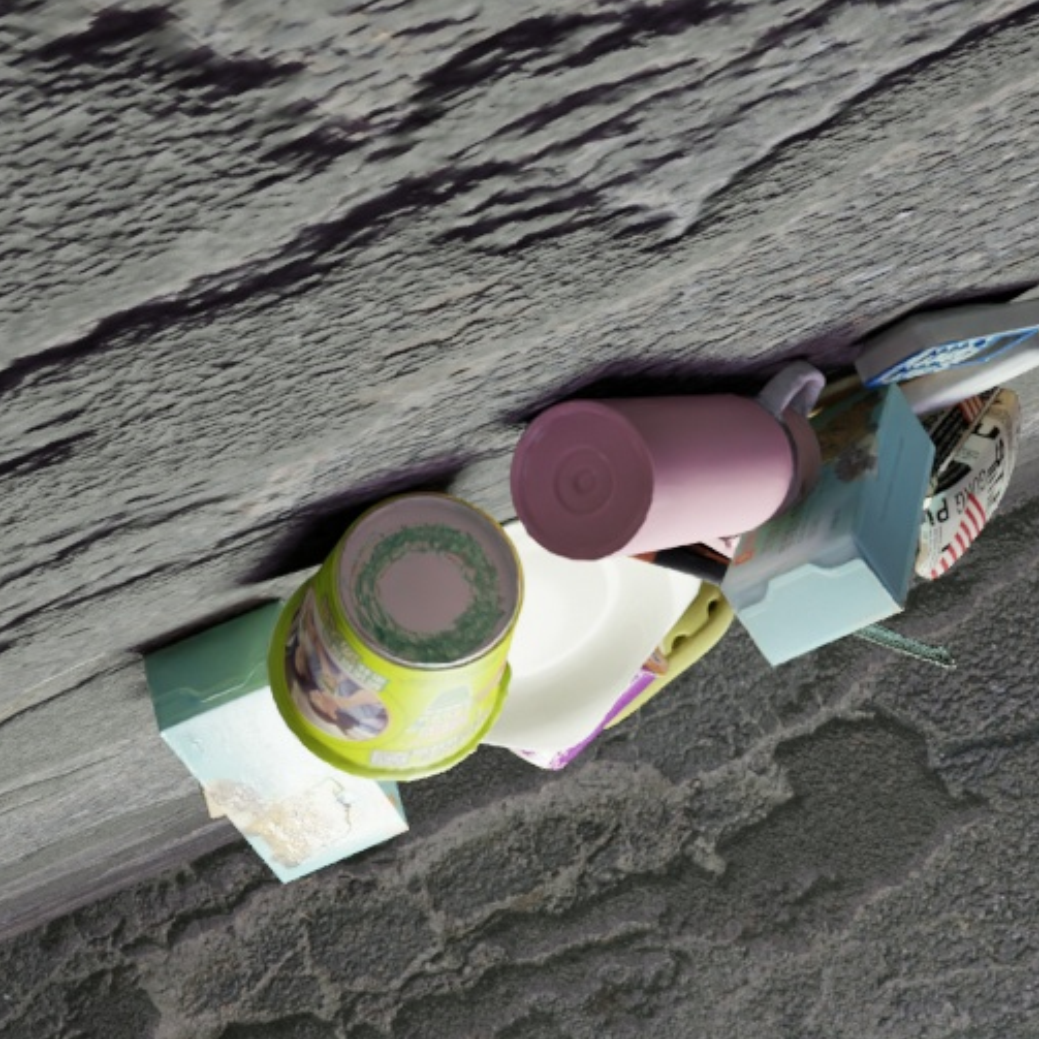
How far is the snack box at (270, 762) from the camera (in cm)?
97.9
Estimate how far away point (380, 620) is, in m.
0.77
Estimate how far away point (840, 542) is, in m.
0.93
